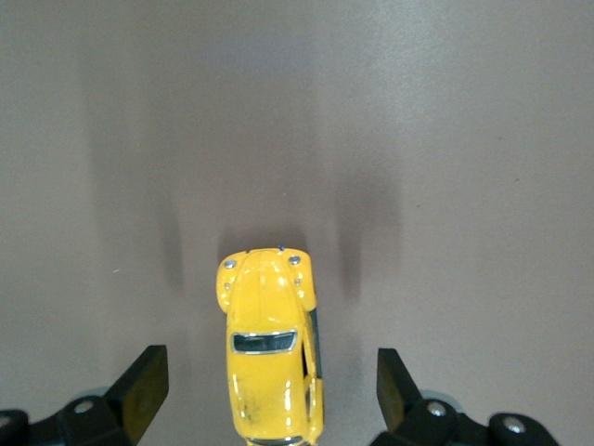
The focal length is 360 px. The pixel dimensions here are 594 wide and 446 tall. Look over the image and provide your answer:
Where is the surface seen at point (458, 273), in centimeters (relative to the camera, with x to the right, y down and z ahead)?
(8.1, 2.5, 18.2)

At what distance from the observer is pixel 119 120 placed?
186 millimetres

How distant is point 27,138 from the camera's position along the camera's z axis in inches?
7.54

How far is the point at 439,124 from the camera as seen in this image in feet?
0.57

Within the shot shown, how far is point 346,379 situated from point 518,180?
135 millimetres

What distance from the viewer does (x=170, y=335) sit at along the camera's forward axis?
0.20 metres

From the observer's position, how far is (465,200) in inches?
6.99

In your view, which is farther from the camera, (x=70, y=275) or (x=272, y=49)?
(x=70, y=275)

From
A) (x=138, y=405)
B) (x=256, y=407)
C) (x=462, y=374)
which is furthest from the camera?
(x=462, y=374)

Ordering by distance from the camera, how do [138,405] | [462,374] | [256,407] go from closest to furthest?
[138,405]
[256,407]
[462,374]

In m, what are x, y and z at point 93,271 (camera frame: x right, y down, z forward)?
(-0.114, 0.026, 0.197)

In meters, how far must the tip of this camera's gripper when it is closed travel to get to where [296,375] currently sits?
0.01

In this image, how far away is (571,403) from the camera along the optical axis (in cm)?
18.5

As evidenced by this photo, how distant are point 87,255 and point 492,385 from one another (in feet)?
0.75

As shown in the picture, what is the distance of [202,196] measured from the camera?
188mm

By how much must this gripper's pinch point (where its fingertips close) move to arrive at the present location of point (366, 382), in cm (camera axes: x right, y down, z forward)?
(4.7, 2.6, 2.9)

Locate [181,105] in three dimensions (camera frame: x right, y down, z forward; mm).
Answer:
(-60, -61, 183)

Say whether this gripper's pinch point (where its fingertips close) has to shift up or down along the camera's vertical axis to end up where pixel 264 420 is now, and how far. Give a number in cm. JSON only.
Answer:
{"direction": "down", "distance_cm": 3.0}

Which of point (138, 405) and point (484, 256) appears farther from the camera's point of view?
point (484, 256)

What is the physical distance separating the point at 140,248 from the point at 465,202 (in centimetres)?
17.1

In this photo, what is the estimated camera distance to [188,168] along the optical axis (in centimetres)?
18.7

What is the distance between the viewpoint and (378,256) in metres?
0.18

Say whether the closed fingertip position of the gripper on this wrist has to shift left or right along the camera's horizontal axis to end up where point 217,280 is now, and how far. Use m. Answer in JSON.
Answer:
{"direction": "left", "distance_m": 0.029}

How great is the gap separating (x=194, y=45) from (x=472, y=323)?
20.0 centimetres

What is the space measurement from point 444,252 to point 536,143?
0.07m
